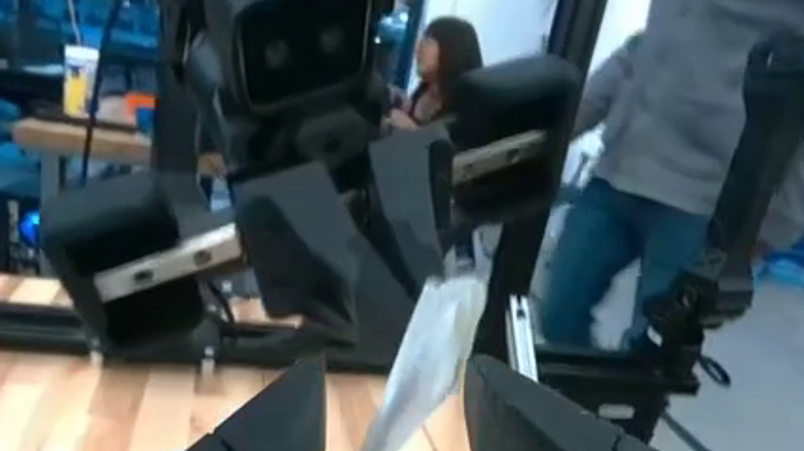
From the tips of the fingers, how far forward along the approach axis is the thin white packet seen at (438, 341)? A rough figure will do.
Around 19 mm
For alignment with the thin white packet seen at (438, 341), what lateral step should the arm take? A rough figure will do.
10 mm right
